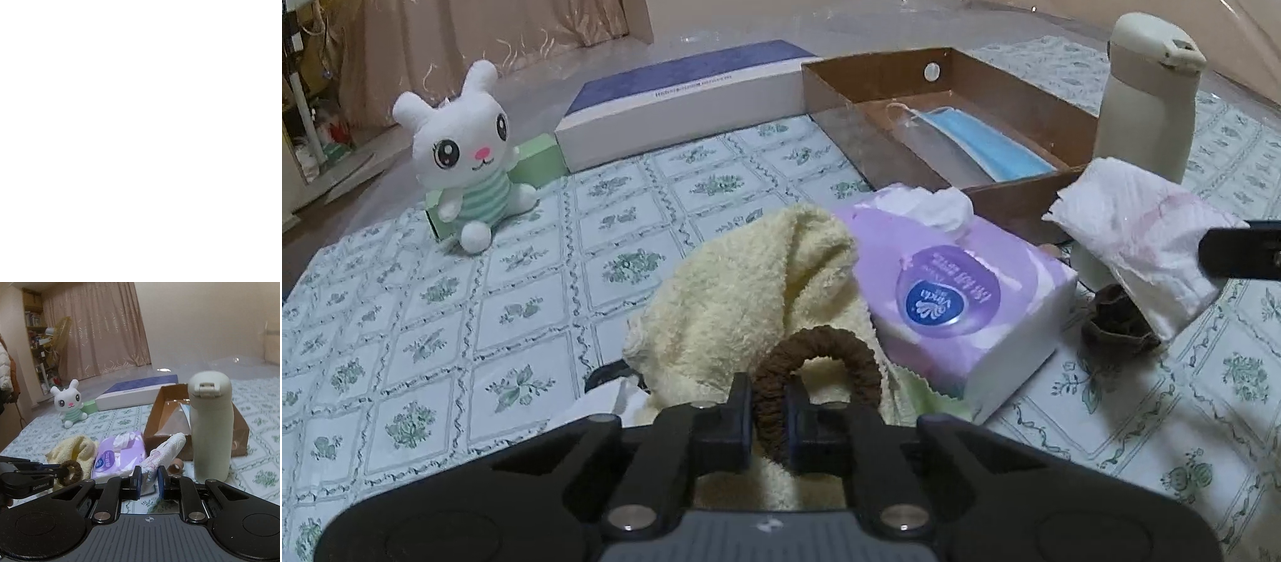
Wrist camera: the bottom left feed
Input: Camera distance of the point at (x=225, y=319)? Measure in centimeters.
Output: 113 cm.
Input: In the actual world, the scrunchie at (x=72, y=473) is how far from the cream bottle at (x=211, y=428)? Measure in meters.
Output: 0.24 m
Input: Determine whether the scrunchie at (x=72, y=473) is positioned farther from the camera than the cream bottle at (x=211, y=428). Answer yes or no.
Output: Yes
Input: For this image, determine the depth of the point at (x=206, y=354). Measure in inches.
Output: It's about 51 in away.
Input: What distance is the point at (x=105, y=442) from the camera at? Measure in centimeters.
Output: About 33 cm.
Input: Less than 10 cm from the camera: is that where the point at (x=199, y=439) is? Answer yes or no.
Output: No
